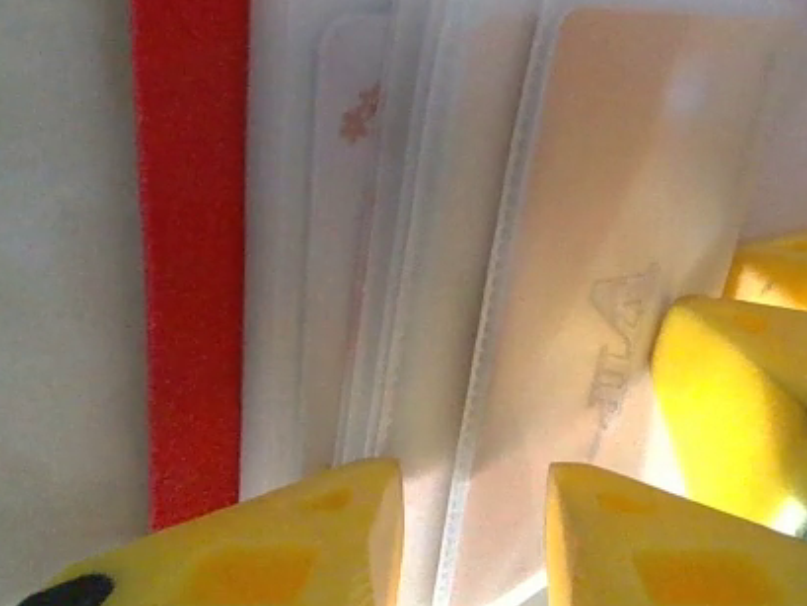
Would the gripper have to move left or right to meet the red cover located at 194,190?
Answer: left
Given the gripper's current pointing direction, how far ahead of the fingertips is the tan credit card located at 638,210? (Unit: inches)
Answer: 0.9 in
